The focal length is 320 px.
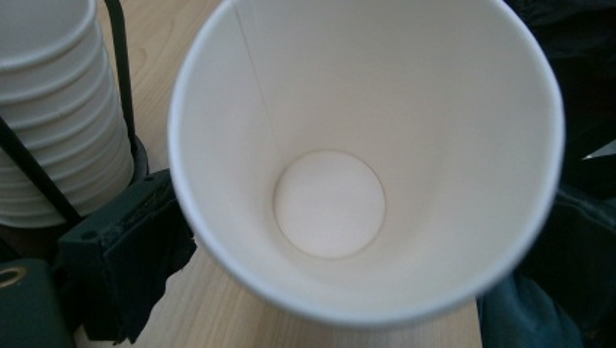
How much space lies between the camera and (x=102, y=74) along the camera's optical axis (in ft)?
0.51

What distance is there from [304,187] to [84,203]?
141 millimetres

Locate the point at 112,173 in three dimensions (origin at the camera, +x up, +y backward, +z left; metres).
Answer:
(0.001, -0.190, 0.119)

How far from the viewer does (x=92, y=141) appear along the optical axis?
162mm

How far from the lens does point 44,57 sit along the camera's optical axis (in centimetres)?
11.9

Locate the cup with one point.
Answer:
(330, 202)

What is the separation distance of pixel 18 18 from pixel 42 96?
0.03 meters

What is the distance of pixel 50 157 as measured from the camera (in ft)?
0.48

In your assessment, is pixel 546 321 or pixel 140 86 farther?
pixel 140 86

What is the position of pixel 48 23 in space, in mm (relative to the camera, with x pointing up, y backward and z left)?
(56, -116, 96)

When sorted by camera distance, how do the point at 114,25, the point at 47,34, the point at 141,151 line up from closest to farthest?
the point at 47,34 → the point at 114,25 → the point at 141,151

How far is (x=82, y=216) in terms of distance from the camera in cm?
19.0

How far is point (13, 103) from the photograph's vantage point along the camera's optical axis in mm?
120

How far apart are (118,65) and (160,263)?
153mm

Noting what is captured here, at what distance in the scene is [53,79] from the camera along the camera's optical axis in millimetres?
126

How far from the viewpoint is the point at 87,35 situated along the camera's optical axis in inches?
5.27

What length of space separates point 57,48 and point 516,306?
0.31m

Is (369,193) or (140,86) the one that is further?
(140,86)
